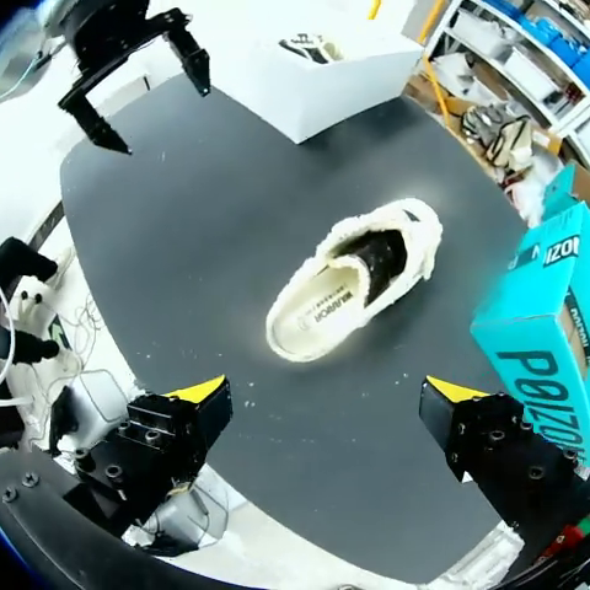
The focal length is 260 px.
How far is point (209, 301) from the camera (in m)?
0.287
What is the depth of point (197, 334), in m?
0.278
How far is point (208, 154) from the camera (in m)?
0.324
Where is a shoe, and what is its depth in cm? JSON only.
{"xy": [374, 255], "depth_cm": 24.9}
